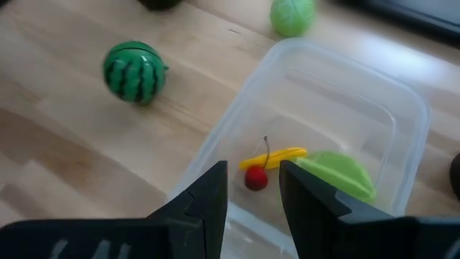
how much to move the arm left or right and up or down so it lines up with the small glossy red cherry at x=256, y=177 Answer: 0.011 m to the right, 0.062 m down
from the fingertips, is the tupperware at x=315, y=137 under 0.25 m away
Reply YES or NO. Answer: YES
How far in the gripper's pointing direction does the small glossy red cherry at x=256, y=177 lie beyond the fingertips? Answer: 0.094 m
